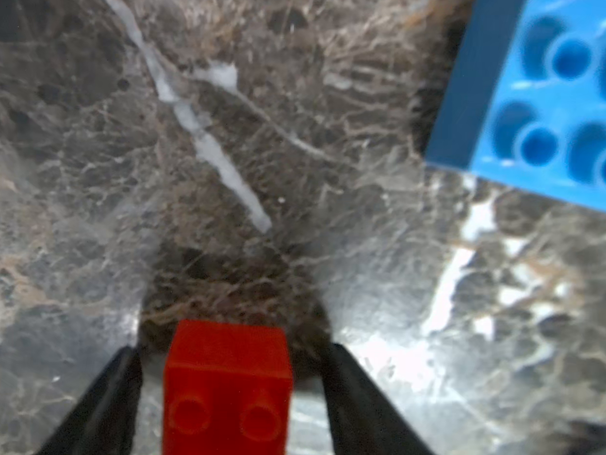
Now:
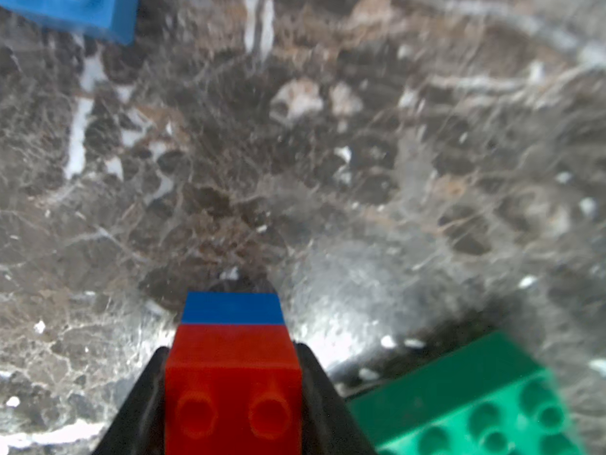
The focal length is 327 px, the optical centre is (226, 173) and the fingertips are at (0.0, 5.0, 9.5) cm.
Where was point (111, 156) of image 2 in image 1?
[483, 314]
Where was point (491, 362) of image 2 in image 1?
out of view
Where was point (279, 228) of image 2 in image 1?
out of view
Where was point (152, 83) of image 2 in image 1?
[550, 237]
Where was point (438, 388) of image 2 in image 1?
out of view
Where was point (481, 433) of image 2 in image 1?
out of view
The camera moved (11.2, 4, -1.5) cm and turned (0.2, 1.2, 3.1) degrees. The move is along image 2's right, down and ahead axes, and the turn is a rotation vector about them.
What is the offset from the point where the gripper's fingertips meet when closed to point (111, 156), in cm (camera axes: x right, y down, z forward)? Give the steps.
Match in image 1: (483, 314)
Lens distortion: small
With the camera's turn undone = (483, 314) rotated by (-0.2, -1.2, -3.1) degrees = (480, 299)
Parallax in x = 480 - 111 = 369 px
Pixels from centre = 480 - 226 = 254 px
Depth = (focal length × move right - pixels from centre × move ahead) / parallax = (327 × 11.2 - 254 × (-1.5)) / 369 = (3662.4 - (-381)) / 369 = 4043.4 / 369 = 11.0 cm
Right of the camera = (x - centre x) × depth / focal length = (111 - 226) × 11.0 / 327 = -3.9 cm
Down from the camera = (y - centre y) × depth / focal length = (156 - 173) × 11.0 / 327 = -0.6 cm
Offset = (right, down, depth) - fingertips = (-3.9, -0.6, 11.0) - (0.0, 5.0, 9.5) = (-3.9, -5.6, 1.5) cm
Between the fingers? no
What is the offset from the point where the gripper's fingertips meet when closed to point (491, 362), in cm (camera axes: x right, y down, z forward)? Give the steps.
Match in image 1: out of view, so can't triangulate
Depth by eye ≈ 10.4 cm
Right of the camera ≈ 8.5 cm
Down from the camera ≈ 5.7 cm
Offset = (right, down, depth) - fingertips = (8.5, 5.7, 10.4) - (0.0, 5.0, 9.5) = (8.5, 0.7, 0.9) cm
Between the fingers? no
